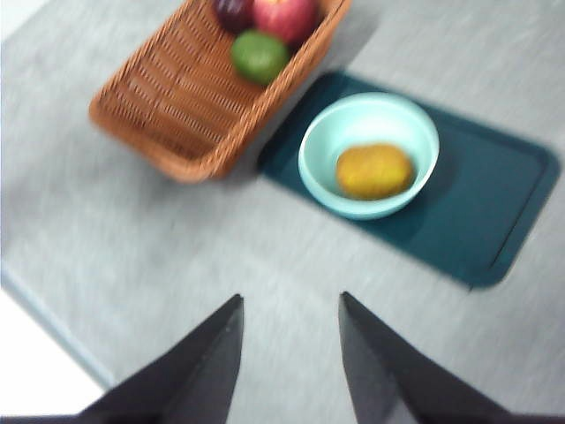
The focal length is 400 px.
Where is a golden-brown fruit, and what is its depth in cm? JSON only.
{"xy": [375, 170], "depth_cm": 35.6}
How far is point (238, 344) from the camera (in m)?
0.111
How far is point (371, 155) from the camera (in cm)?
36.3
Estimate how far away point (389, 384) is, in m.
0.077
